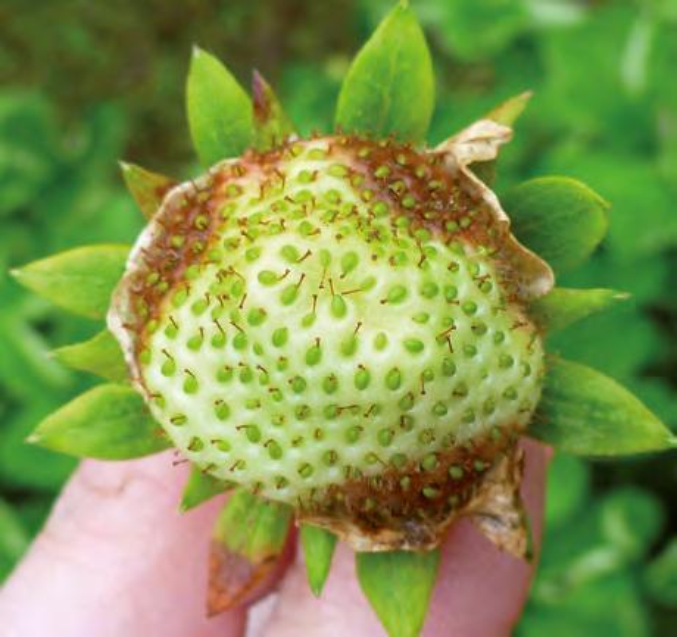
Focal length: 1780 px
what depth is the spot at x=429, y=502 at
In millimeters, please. Along the camera's viewing axis, the spot at x=429, y=502 is 112 millimeters out.
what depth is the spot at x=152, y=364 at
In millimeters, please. Along the camera's viewing axis, the spot at x=152, y=364 is 110 millimeters out.
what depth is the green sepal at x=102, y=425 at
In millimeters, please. Along the camera's viewing axis, the green sepal at x=102, y=425 is 114 millimeters out.
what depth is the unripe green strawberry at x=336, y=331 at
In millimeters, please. Along the camera's viewing axis, the unripe green strawberry at x=336, y=331 is 106 millimeters out.
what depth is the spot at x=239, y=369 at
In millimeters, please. Along the camera's viewing axis, the spot at x=239, y=369 is 107 millimeters out.
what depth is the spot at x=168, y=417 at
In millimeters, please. Along the camera's viewing axis, the spot at x=168, y=417 is 110 millimeters out.
